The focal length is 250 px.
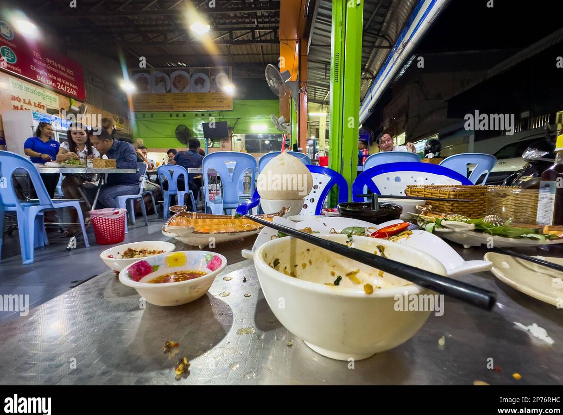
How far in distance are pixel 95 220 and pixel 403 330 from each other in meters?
3.82

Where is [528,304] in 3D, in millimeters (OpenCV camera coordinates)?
(535, 210, 538)

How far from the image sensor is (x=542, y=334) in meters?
0.44

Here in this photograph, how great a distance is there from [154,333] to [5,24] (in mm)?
10344

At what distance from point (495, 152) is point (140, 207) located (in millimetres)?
8196

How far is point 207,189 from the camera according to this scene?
12.3ft

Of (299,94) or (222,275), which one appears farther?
(299,94)

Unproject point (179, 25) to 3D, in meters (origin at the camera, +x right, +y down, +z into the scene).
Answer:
(-3.85, -6.87, 9.26)

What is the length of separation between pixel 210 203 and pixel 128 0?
355 inches

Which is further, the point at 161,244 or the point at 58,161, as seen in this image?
the point at 58,161

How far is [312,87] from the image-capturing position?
1111 cm

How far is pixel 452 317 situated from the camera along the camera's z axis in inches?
19.9

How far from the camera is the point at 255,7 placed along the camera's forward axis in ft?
26.8

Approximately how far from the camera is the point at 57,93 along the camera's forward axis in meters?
8.17

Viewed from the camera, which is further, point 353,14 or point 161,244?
point 353,14

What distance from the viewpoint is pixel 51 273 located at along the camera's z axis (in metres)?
2.49

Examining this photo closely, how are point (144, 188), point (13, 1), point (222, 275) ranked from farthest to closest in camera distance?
point (13, 1) → point (144, 188) → point (222, 275)

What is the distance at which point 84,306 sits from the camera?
0.56 m

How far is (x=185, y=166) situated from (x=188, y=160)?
160 millimetres

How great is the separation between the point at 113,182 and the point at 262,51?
10400 mm

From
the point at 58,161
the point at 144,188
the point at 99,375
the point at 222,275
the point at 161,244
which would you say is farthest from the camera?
the point at 144,188

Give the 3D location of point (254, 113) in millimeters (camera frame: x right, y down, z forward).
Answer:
(-1461, -5097, 13345)

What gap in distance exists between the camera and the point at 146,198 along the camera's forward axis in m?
5.97
